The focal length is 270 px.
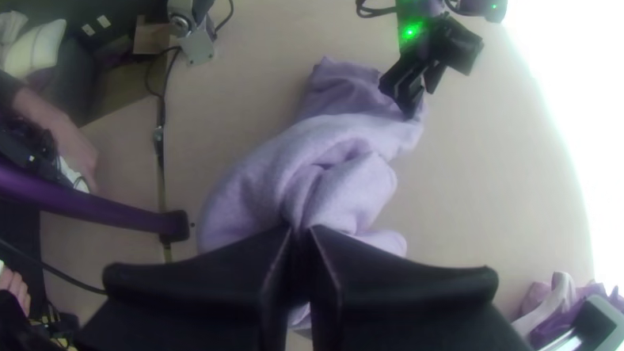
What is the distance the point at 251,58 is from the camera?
0.440 metres

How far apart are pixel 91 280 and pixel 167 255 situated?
0.203 metres

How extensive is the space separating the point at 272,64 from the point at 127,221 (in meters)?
0.335

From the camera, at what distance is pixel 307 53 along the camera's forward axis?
1.428ft

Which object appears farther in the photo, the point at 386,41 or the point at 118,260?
the point at 386,41

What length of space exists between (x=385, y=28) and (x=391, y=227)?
35.8cm

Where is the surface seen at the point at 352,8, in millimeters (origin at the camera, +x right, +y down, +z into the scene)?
(84, -328, 461)

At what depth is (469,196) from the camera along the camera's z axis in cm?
35.8

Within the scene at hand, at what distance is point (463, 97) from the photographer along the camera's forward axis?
15.71 inches

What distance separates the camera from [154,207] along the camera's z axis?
0.382 m

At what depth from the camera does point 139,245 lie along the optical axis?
367mm

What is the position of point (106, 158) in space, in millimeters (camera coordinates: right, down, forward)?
(-392, -25, 411)

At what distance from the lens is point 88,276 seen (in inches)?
14.00

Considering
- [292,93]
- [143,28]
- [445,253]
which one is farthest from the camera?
[143,28]

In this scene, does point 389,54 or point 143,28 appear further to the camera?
point 143,28

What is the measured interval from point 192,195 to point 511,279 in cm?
51.6

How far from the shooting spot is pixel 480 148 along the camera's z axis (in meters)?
0.375
